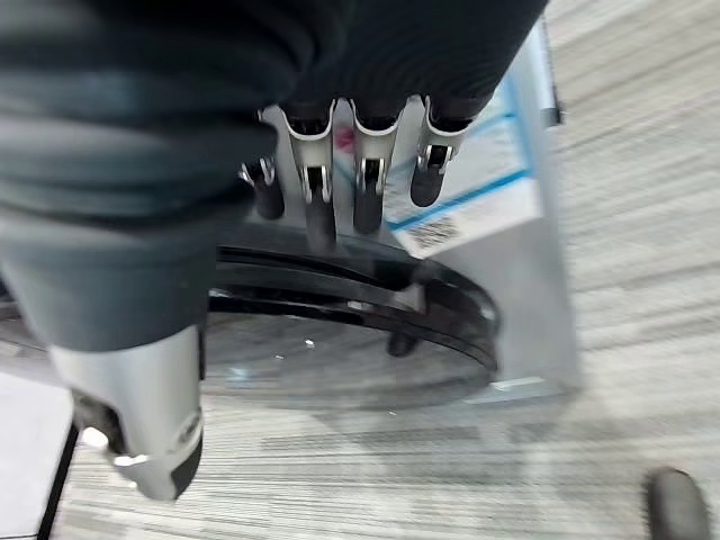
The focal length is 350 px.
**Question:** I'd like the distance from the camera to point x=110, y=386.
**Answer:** 7.1 cm

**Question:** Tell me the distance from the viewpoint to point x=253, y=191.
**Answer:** 7.4 cm

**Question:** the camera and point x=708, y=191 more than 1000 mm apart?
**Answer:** no

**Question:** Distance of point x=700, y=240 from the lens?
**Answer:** 53.3 cm

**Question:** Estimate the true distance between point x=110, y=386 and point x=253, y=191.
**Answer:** 4.9 cm

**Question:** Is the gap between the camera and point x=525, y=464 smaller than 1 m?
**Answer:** yes

